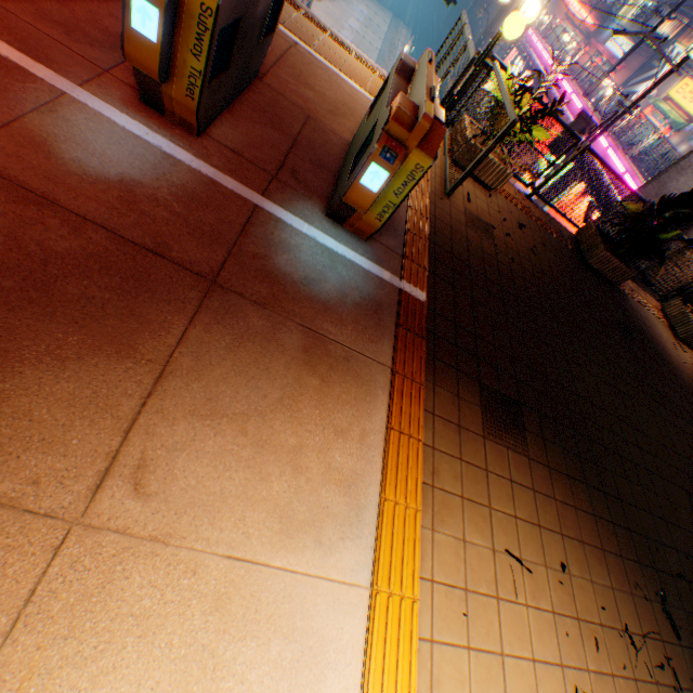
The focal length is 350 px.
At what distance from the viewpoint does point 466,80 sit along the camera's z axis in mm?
5512

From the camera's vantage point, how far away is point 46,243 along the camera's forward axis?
196 cm

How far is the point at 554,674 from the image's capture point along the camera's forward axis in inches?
91.5

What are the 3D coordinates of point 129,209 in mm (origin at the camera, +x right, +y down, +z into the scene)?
(-1459, -920, 2328)

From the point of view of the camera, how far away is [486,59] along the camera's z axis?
222 inches

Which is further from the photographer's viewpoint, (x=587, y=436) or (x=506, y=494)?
(x=587, y=436)

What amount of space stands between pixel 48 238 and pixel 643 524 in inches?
228

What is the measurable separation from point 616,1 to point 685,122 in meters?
41.9

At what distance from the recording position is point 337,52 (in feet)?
18.5

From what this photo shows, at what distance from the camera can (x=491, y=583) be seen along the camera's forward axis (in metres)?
2.40

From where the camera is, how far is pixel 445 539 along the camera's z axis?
2379 millimetres

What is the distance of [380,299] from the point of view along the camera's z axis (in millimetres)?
3244

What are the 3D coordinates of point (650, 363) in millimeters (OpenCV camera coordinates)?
(5598, 309, 6387)

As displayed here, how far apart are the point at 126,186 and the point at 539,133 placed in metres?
6.38

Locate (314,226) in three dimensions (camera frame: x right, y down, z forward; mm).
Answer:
(-300, -1122, 3250)

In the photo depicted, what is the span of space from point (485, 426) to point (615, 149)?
736 inches

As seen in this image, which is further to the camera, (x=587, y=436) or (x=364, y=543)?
(x=587, y=436)

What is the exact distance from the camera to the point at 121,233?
2.22 m

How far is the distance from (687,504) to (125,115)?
7.45 meters

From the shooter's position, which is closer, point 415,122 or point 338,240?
point 415,122

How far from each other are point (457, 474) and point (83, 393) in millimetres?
2507

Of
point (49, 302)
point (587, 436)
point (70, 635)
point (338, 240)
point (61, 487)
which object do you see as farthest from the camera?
point (587, 436)

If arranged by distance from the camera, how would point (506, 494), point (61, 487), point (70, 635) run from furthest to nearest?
point (506, 494), point (61, 487), point (70, 635)
